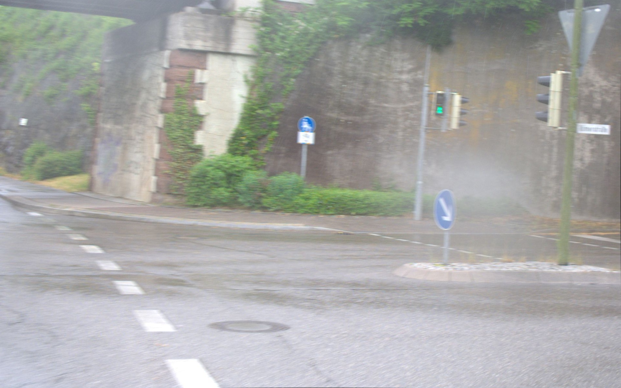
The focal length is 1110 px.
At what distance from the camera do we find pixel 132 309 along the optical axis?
12.3 meters

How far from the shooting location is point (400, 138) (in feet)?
97.5

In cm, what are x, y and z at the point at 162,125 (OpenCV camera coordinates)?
(-427, -187, 3234)

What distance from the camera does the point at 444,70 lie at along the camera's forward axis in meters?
29.5

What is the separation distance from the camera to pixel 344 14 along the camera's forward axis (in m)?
31.1

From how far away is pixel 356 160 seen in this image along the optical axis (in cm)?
3013

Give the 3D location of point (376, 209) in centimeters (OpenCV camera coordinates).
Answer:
(171, 49, 2768)

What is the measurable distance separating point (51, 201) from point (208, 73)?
21.5ft

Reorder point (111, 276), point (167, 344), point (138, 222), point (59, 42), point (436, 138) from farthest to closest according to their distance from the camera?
point (59, 42), point (436, 138), point (138, 222), point (111, 276), point (167, 344)

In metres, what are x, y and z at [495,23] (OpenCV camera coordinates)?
(4.96, -4.40, 29.45)

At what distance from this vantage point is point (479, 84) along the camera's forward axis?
96.2 feet

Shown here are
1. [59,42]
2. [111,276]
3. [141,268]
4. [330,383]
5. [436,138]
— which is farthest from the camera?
[59,42]

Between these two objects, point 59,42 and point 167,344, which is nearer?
point 167,344

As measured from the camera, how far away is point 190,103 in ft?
102

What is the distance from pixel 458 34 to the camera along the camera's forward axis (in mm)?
29515

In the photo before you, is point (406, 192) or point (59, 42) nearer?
point (406, 192)

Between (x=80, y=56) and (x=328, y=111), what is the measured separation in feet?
75.8

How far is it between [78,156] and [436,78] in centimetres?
2091

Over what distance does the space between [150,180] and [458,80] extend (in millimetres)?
9755

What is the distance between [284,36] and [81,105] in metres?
18.7

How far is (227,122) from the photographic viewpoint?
31.6 meters

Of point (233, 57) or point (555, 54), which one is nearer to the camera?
point (555, 54)

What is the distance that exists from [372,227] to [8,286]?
13.4m
